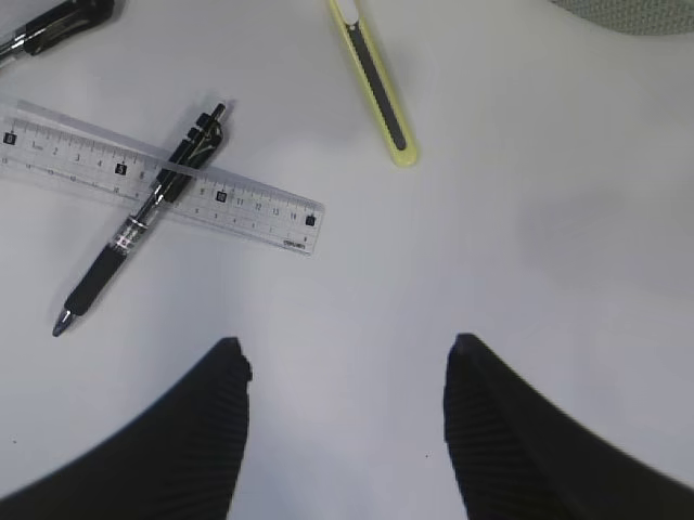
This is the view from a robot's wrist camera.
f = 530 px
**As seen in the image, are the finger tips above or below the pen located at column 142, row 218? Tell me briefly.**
The finger tips appear below the pen located at column 142, row 218 in the image.

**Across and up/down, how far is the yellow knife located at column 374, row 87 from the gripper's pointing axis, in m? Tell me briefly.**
It's 0.020 m to the right and 0.029 m up.

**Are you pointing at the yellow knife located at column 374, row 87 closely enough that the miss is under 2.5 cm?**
no

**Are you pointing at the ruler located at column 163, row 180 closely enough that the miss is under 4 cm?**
no

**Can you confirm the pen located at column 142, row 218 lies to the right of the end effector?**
no

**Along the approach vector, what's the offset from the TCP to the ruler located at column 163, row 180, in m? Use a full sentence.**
The approach depth from the fingertips to the ruler located at column 163, row 180 is about 0.165 m.

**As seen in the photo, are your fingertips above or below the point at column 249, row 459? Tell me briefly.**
In the photo, the fingertips are above the point at column 249, row 459.

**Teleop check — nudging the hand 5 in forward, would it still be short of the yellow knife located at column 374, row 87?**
yes

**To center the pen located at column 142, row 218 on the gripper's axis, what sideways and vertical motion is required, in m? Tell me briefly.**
You'd move 0.101 m to the left and 0.031 m down.

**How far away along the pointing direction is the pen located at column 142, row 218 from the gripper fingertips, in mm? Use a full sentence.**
Ignoring sideways offset, the pen located at column 142, row 218 is ahead of the fingertips along the tool axis by 159 mm.

